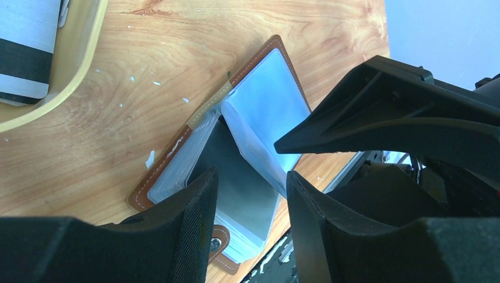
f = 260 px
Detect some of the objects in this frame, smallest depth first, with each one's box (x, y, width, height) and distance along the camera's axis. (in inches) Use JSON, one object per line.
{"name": "beige plastic tray", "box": [0, 0, 108, 132], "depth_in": 3.8}
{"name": "brown leather notebook", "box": [127, 35, 183, 239], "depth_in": 7.2}

